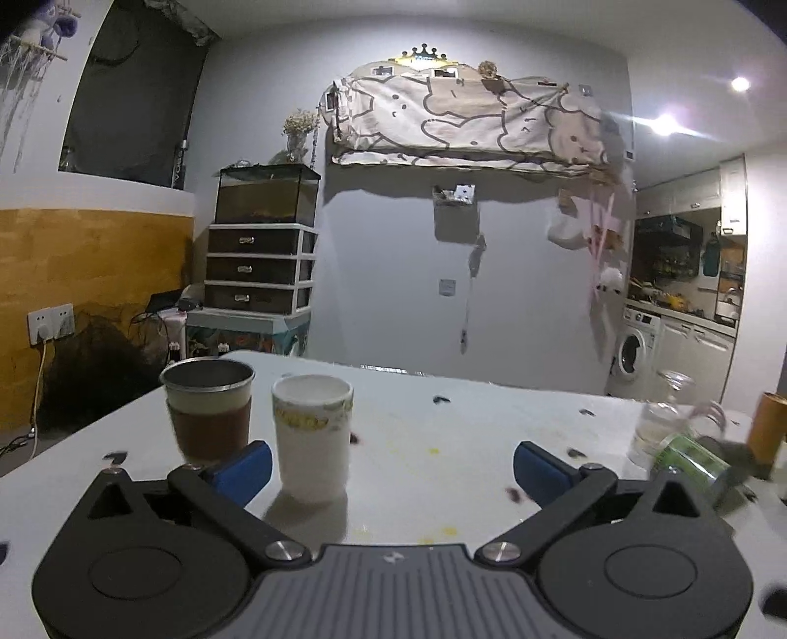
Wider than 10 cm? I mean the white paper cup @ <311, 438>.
No

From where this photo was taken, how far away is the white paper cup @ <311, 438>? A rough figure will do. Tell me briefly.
Somewhere near 25 cm.

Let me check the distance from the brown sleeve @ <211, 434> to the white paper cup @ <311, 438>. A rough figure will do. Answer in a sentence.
It comes to 8 cm.

